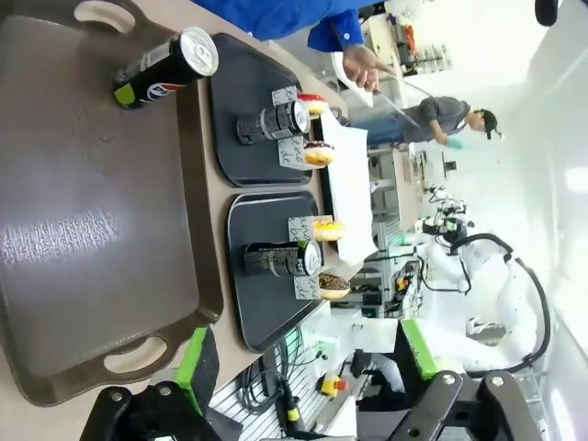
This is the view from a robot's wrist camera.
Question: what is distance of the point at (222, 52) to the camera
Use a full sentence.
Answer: The estimated depth of the point at (222, 52) from the camera is 497 mm.

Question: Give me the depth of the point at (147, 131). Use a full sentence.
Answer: Along the camera's viewing axis, the point at (147, 131) is 359 mm out.

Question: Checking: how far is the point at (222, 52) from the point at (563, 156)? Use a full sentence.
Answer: From the point at (222, 52) to the point at (563, 156) it is 4279 mm.

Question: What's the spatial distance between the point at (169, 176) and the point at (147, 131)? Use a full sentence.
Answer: From the point at (169, 176) to the point at (147, 131) it is 63 mm.

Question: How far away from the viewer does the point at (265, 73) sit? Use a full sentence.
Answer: The point at (265, 73) has a depth from the camera of 615 mm.

